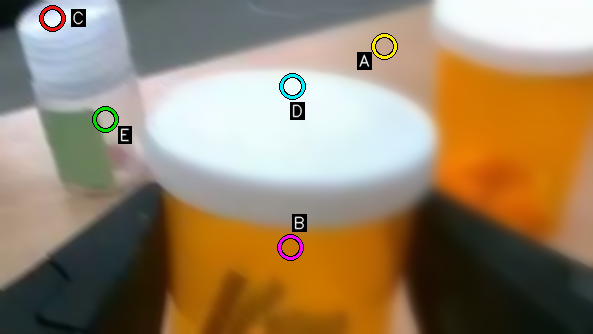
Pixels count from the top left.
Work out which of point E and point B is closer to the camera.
point B
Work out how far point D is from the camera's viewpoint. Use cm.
10.9 centimetres
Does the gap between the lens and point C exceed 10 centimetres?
yes
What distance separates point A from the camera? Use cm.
29.5 centimetres
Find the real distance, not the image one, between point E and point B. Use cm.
11.5 centimetres
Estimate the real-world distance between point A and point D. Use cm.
19.6 centimetres
